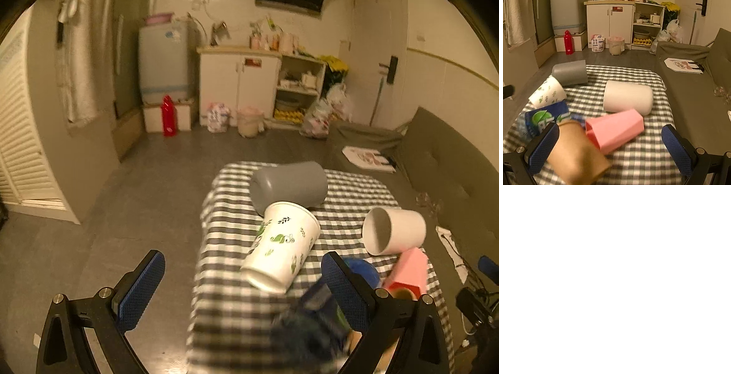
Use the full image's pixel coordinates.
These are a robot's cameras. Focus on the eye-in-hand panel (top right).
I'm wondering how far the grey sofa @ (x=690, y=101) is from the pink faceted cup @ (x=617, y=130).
23.8 inches
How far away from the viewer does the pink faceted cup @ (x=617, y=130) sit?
7.6 inches
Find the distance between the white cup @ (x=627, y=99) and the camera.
9.6 inches
